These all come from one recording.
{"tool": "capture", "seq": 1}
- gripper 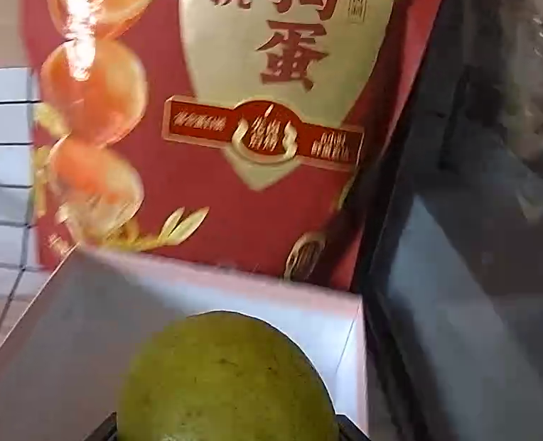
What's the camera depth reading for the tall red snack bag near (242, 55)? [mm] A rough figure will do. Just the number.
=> 297
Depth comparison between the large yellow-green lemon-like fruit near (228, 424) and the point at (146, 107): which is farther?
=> point at (146, 107)
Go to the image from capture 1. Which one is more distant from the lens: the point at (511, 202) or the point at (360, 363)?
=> point at (511, 202)
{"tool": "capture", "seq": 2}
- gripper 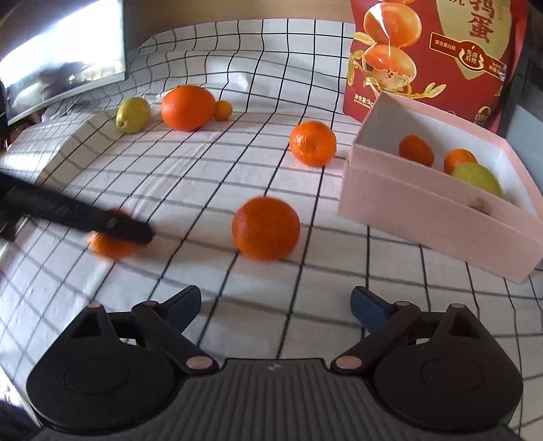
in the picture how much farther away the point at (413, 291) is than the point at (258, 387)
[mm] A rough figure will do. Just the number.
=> 111
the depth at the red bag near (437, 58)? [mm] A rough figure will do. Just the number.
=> 221
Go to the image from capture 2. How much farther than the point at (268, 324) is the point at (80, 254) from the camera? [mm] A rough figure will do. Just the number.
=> 36
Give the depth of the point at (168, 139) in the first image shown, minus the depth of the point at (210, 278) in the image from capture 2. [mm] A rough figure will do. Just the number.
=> 149
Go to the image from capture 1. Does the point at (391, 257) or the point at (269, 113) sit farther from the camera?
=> point at (391, 257)
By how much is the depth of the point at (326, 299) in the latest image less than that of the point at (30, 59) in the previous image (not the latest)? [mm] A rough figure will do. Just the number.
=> 178
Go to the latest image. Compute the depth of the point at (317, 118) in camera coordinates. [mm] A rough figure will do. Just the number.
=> 367
